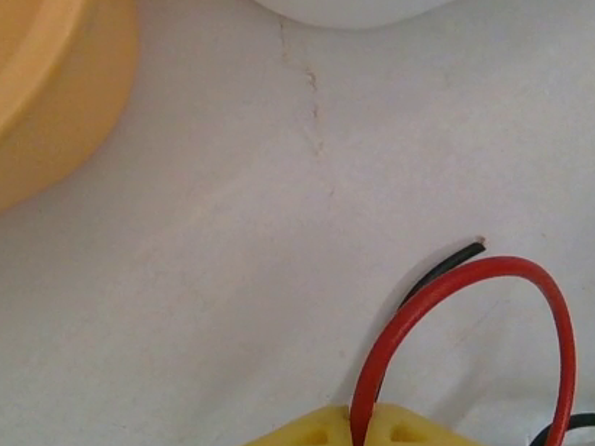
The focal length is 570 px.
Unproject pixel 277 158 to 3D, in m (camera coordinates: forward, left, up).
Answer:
(0.150, 0.005, 0.017)

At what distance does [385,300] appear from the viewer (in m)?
0.147

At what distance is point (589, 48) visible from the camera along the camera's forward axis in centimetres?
15.2

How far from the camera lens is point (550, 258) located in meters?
0.148

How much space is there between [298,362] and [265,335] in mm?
11

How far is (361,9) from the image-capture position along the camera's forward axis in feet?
0.424

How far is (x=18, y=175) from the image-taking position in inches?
4.42

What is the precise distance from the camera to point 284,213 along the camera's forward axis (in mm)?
149

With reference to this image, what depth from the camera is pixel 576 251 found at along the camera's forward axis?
0.148 meters

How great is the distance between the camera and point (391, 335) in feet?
0.290

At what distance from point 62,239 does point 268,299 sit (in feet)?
0.176

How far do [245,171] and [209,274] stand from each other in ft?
0.092

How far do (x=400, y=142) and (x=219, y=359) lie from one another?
73 mm

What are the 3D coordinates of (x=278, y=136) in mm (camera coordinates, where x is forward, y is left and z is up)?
(150, 5, 22)

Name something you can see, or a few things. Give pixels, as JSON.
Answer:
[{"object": "red cable", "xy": [529, 270]}]
